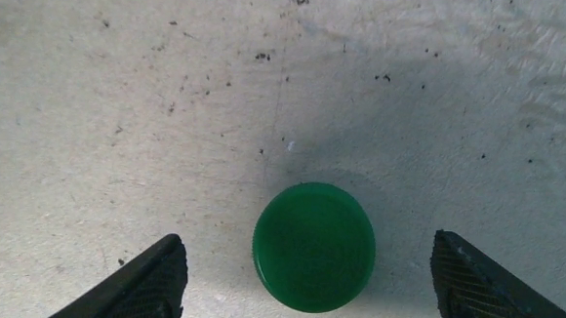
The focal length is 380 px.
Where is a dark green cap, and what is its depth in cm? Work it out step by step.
Position in the image: (312, 248)
Edge pixels: (285, 189), (343, 305)
Apparent span = √((343 - 285)² + (305 - 189)²) = 130 px
Real span ≈ 3.9 cm
Depth = focal length × real span / apparent span = 380 × 3.9 / 130 = 11.4 cm
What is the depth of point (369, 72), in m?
0.136
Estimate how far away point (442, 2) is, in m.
0.137
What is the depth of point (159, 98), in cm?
13.9
